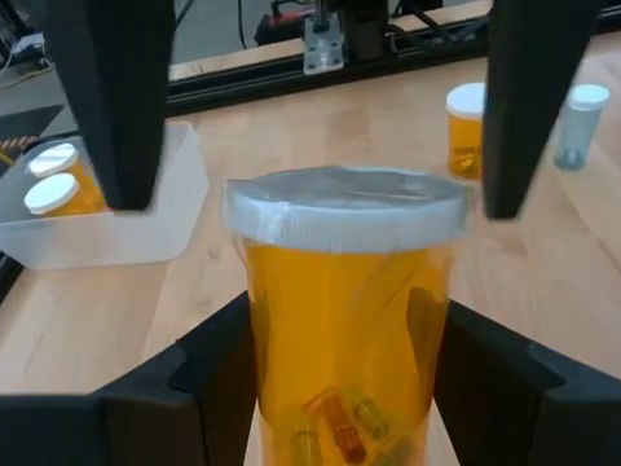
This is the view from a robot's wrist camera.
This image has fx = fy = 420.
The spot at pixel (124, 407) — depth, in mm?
It's roughly 40 mm from the lens.
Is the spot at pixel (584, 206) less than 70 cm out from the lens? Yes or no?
yes
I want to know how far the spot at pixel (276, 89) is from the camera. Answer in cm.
Roughly 53.0 cm.
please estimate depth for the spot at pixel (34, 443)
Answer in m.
The camera is 0.036 m from the spot at pixel (34, 443).
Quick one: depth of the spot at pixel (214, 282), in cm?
Estimated at 33.3 cm.
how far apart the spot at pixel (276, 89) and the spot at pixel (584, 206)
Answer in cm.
About 36.6 cm apart.
